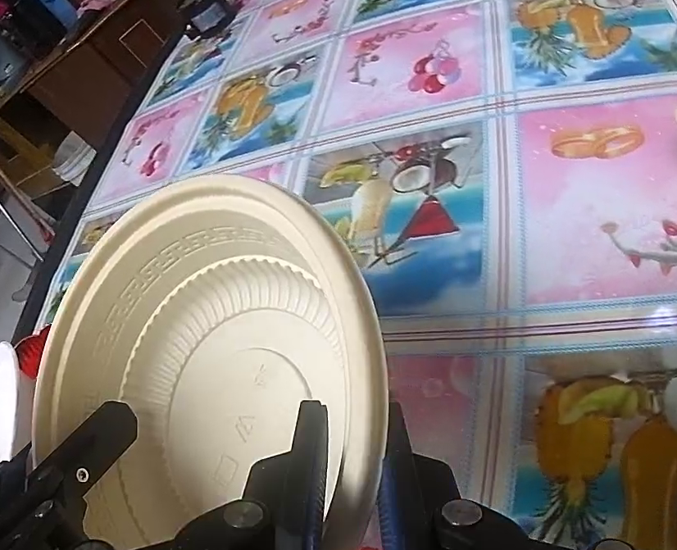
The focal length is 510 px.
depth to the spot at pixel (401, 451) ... 9.7 centimetres
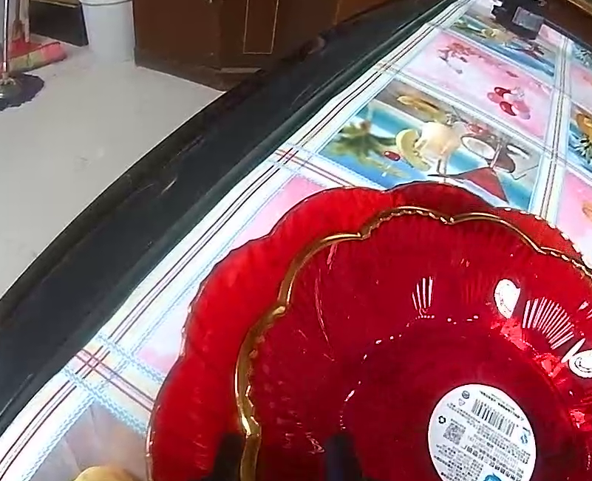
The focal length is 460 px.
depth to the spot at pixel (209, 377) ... 11.3 centimetres
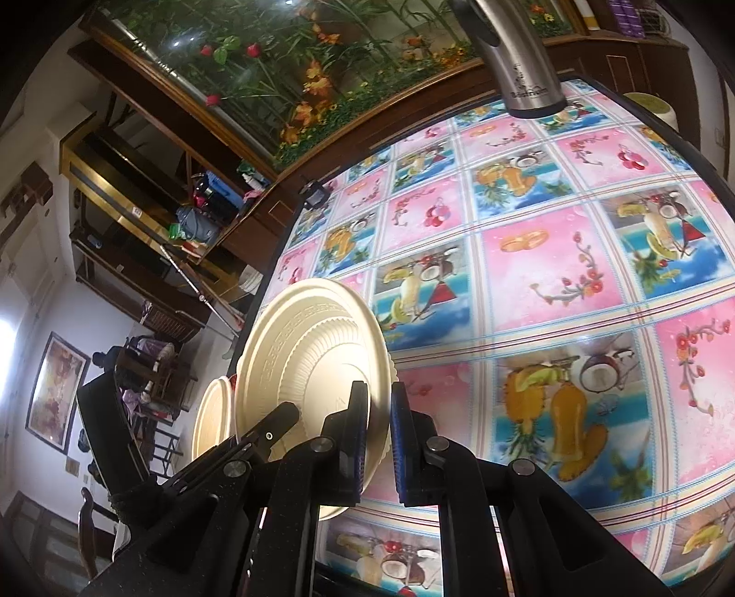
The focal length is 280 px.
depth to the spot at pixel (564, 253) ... 21.7 centimetres
